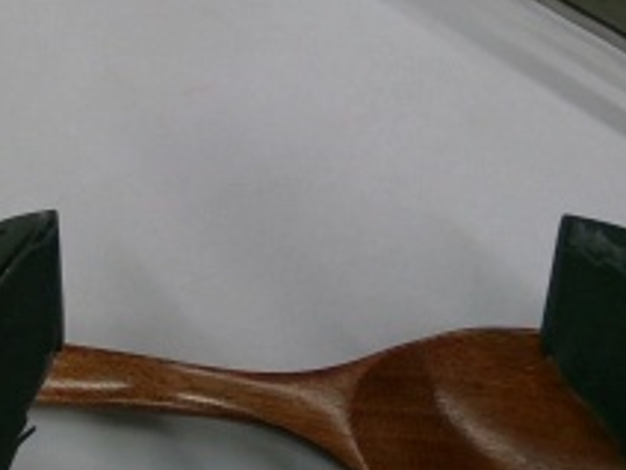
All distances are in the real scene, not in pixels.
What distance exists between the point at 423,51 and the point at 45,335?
0.14m

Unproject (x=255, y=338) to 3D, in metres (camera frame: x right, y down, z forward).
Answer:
(-0.012, 0.021, 0.132)

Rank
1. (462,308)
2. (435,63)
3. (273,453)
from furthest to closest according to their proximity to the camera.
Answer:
1. (435,63)
2. (462,308)
3. (273,453)

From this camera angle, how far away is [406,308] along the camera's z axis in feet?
0.46

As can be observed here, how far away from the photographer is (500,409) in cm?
12.1

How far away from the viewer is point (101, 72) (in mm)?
170

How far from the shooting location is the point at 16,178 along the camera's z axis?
0.484 feet

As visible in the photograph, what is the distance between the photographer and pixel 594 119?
6.99 inches

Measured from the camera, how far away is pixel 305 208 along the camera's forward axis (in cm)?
15.1

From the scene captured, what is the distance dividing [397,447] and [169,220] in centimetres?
6.9

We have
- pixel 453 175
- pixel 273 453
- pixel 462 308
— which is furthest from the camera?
pixel 453 175

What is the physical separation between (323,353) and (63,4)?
134 mm

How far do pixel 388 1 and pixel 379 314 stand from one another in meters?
0.11

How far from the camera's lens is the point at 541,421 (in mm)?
120

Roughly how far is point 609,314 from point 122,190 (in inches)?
4.16

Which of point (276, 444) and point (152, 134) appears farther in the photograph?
point (152, 134)

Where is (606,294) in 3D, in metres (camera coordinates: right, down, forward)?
(0.037, 0.007, 0.087)

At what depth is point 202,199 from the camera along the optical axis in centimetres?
15.0

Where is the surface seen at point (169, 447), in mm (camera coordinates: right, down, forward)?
(-27, 39, 118)

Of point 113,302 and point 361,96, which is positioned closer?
point 113,302

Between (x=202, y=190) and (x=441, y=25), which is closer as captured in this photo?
(x=202, y=190)

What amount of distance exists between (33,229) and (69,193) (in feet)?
0.23

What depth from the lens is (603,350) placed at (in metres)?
0.09
